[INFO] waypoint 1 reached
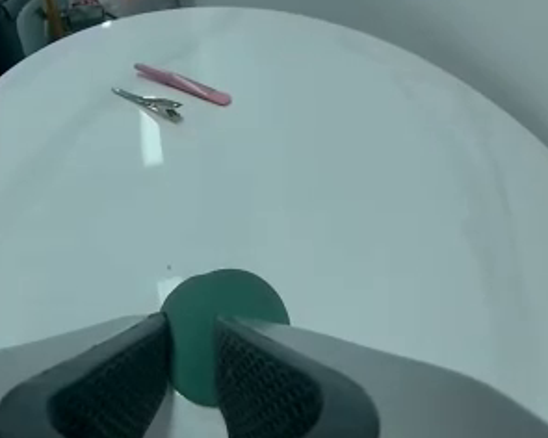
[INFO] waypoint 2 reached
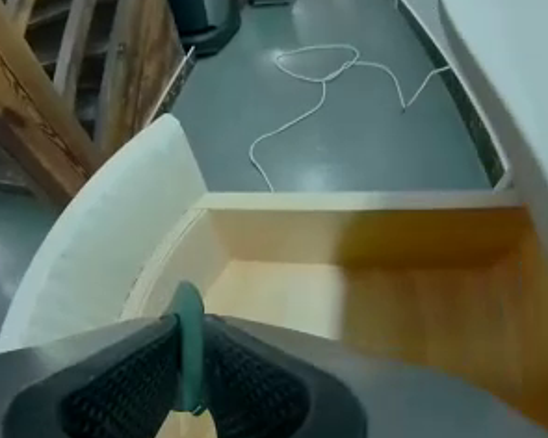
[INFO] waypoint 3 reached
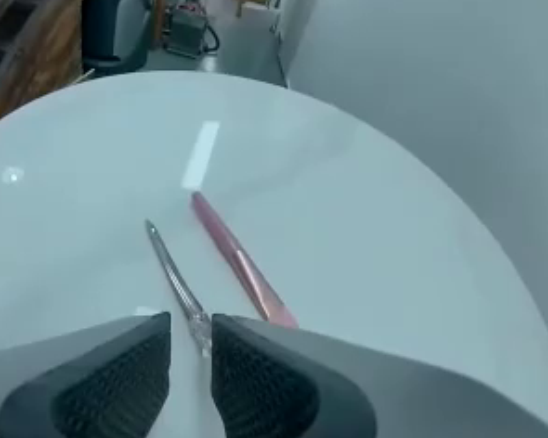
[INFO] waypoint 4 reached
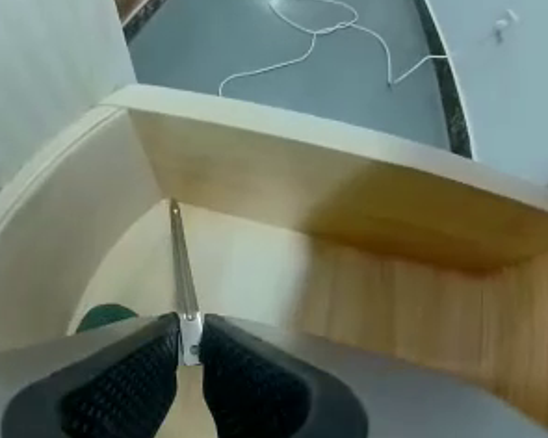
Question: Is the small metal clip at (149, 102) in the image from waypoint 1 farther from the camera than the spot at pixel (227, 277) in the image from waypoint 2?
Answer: No.

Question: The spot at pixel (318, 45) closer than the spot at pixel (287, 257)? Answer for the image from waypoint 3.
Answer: No.

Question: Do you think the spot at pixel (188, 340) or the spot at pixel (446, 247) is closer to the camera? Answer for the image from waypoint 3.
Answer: The spot at pixel (188, 340).

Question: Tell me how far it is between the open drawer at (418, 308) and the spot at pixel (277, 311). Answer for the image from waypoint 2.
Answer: 0.133 metres.

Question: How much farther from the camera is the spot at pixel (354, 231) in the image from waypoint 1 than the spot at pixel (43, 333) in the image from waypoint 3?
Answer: 0.061 metres.

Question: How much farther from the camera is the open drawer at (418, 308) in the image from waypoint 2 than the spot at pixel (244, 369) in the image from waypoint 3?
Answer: 0.173 metres.

